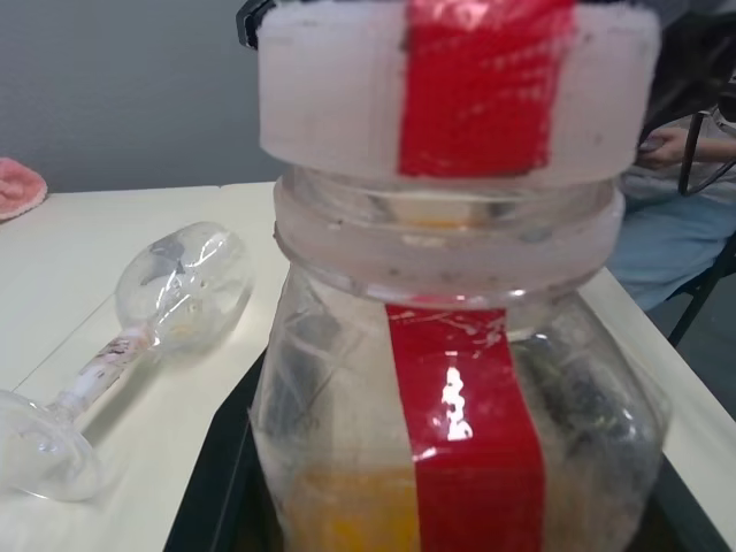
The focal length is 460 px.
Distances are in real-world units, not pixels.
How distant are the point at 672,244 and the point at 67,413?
1036 mm

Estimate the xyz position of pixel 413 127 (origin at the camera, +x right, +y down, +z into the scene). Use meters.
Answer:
(0.011, -0.036, 0.107)

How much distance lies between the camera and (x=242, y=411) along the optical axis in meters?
0.066

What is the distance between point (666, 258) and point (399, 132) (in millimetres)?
998

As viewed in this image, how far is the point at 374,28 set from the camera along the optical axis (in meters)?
0.096

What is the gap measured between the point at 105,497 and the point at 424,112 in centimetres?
23.5

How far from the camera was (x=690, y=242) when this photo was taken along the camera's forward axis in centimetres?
90.5

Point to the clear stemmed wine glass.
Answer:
[128,334]

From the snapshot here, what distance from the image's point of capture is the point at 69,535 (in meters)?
0.205

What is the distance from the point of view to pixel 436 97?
10.2 centimetres

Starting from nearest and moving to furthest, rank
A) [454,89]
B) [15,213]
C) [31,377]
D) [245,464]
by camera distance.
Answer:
[245,464] < [454,89] < [31,377] < [15,213]

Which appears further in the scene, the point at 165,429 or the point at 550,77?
the point at 165,429

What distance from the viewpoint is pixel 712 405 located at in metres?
0.259

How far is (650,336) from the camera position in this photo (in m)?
0.316

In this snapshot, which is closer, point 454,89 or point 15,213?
point 454,89

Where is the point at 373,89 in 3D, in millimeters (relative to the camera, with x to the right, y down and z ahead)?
(1, -44, 105)

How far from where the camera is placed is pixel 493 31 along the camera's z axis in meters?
0.095
